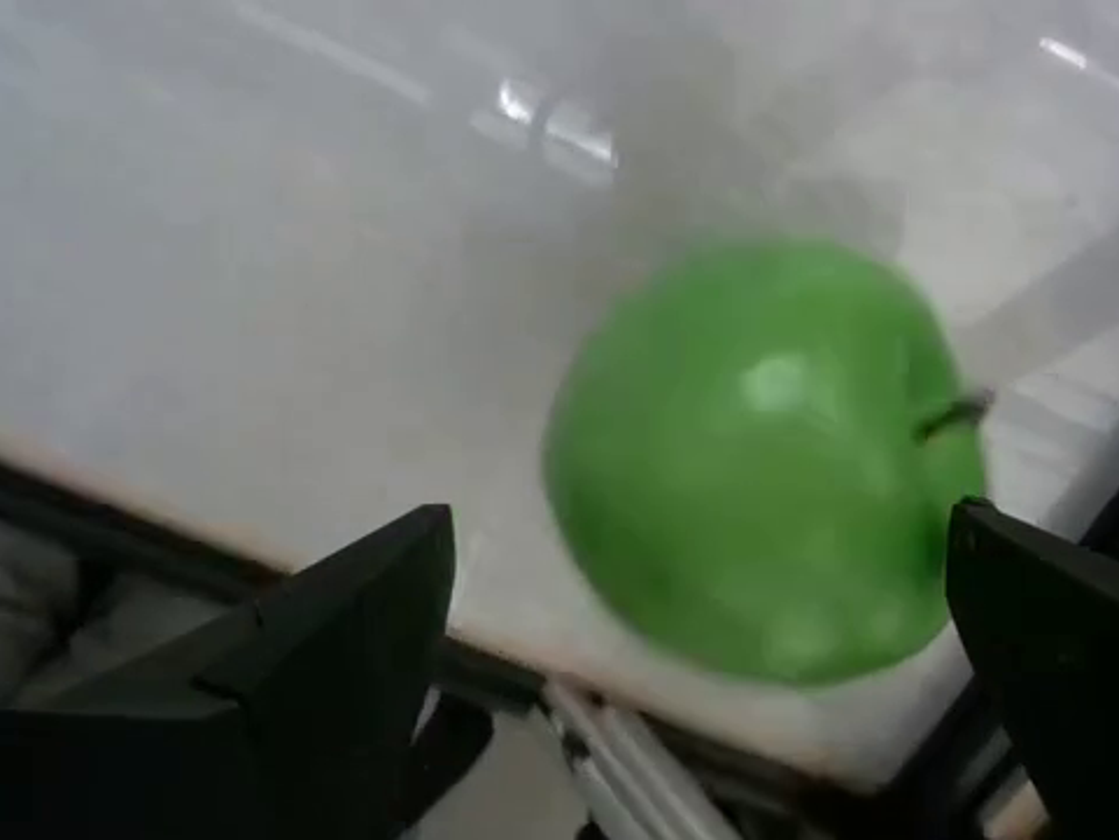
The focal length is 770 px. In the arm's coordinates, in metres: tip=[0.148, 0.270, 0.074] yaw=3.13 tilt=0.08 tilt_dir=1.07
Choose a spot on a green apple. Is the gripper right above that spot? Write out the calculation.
Green apple: pixel (754, 456)
Where the gripper would land: (717, 537)
Error right in the picture: about 0.004 m
Error up in the picture: about 0.011 m
Picture right, in the arm's axes = (cos(yaw), sin(yaw)) = (cos(3.13), sin(3.13)) = (-1.000, 0.012)
Picture up, in the arm's axes = (-sin(yaw), cos(yaw)) = (-0.012, -1.000)
Move = error right * picture right + error up * picture up = 0.004 * (-1.000, 0.012) + 0.011 * (-0.012, -1.000) = (-0.004, -0.011) m
New position = tip + move = (0.148, 0.270) + (-0.004, -0.011) = (0.144, 0.259) m
Length of the move = sqrt((-0.004)^2 + (-0.011)^2) = 0.012 m
Lined up (within 0.02 m)? 0.012 < 0.02, so yes
